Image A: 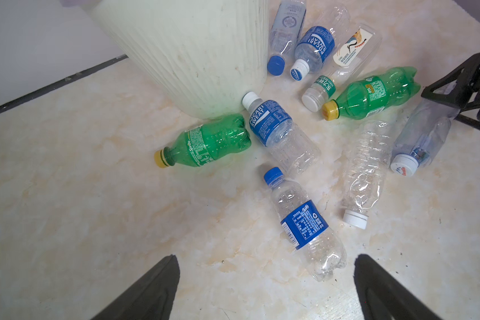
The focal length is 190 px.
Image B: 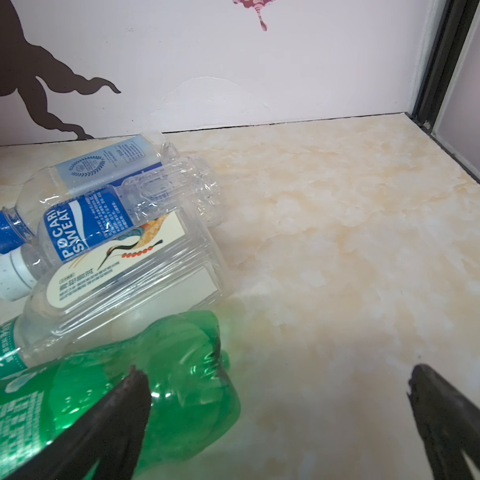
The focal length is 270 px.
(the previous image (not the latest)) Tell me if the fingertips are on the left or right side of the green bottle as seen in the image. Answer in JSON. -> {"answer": "left"}
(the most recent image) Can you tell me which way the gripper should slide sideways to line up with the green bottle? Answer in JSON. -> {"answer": "left"}
